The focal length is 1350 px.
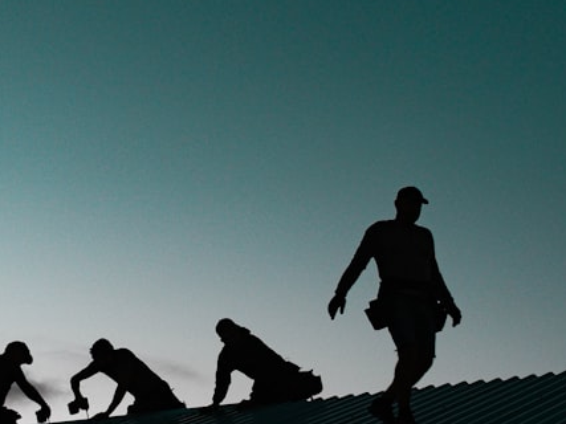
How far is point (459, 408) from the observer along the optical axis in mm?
13240

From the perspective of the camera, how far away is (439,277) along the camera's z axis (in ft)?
38.5

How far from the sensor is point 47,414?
57.5 ft

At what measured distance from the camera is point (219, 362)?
54.2 ft

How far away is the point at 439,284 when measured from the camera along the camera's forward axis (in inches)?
462

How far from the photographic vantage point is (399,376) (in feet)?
37.7

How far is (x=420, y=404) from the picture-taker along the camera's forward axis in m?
14.0

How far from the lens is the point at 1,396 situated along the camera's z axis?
57.2 ft

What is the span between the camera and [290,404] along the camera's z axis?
621 inches
